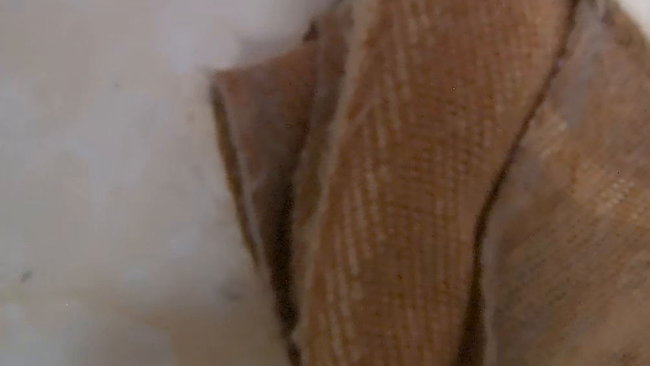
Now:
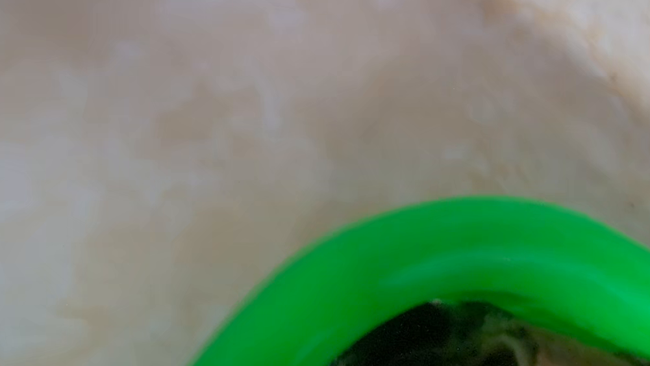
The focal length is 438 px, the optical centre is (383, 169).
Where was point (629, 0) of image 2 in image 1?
out of view
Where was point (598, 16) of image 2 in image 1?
out of view
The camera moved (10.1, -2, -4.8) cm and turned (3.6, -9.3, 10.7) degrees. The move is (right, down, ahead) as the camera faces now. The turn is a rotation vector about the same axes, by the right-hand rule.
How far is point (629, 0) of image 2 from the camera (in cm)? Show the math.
Same point in image 1: out of view, so can't triangulate
Depth ≈ 21.7 cm
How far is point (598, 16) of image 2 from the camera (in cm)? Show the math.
Same point in image 1: out of view, so can't triangulate
Depth ≈ 21.0 cm
